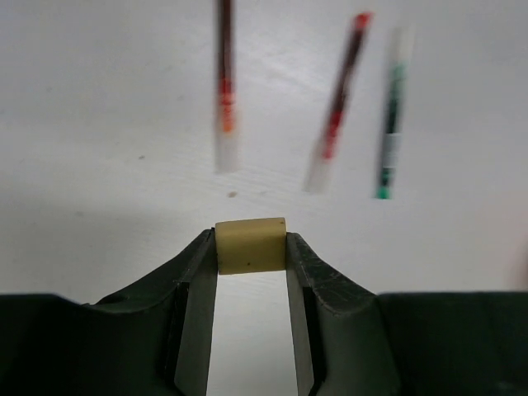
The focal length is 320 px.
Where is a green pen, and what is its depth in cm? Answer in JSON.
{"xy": [402, 44], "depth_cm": 26.2}
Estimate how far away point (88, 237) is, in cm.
22.4
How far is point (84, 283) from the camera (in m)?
0.231
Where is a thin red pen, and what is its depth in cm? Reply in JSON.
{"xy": [325, 148], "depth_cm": 26.3}
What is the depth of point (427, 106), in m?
0.286
